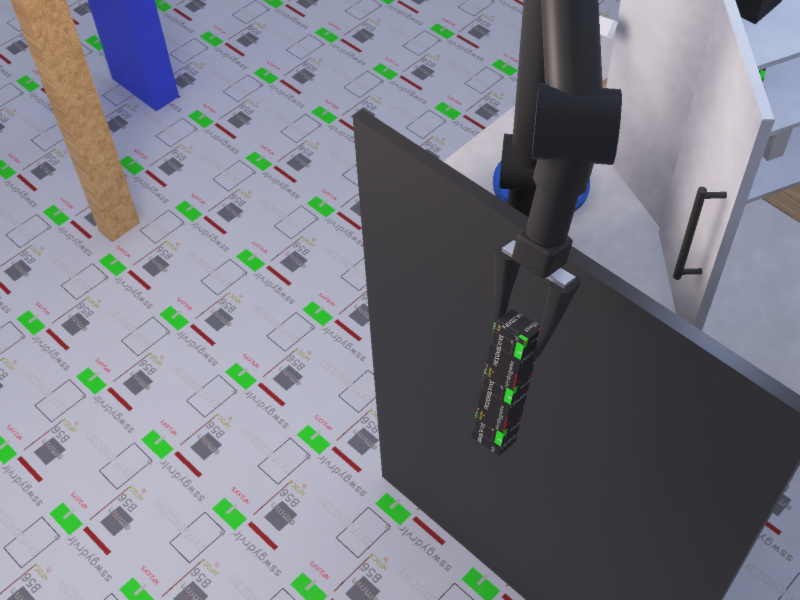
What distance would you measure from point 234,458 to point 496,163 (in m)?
1.017

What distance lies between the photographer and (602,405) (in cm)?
147.4

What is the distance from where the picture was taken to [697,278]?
1405mm

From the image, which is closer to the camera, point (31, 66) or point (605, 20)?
point (605, 20)

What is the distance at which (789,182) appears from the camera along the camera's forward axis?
1663mm

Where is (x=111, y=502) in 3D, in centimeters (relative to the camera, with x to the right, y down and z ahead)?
(-62.9, 44.2, 231.5)

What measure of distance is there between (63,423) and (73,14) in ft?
4.960

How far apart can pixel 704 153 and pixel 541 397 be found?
443 millimetres

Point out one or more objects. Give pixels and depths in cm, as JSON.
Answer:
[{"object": "box", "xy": [505, 381], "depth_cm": 128.1}]

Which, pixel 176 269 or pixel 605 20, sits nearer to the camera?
pixel 605 20

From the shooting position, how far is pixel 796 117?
5.068 feet

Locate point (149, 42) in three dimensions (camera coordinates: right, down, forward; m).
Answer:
(-0.683, -0.702, 2.894)

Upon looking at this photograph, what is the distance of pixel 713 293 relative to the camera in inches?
54.12

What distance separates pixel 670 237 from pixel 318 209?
1.422 meters

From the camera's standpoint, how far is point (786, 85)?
62.45 inches

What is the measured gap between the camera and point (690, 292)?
144.2 cm

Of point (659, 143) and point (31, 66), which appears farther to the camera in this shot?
point (31, 66)

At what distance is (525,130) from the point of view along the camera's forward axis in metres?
1.367
